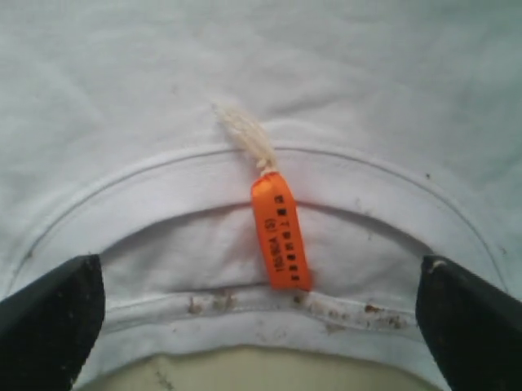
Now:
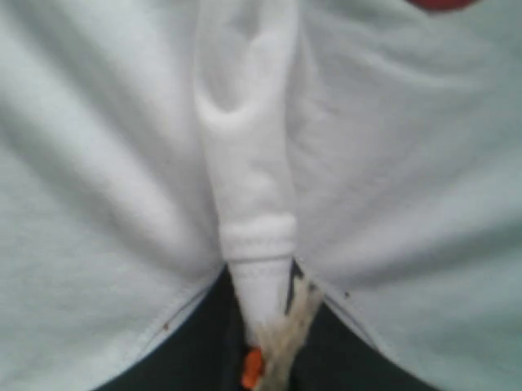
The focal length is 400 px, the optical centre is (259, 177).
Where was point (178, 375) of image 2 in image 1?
on the gripper
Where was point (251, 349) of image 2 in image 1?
moved
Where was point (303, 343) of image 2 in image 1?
on the gripper
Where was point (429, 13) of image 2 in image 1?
out of view
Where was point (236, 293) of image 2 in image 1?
on the gripper
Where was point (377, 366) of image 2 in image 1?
on the gripper
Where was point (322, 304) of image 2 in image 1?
on the gripper
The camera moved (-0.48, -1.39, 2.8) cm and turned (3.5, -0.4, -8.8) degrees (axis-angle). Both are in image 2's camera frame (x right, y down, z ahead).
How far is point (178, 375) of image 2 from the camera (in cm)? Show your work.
Match in image 1: it moves with the camera, so can't triangulate
Estimated depth: about 6.1 cm
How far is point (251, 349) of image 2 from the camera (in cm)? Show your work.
Match in image 1: it moved, so can't triangulate
Estimated depth: about 9.5 cm
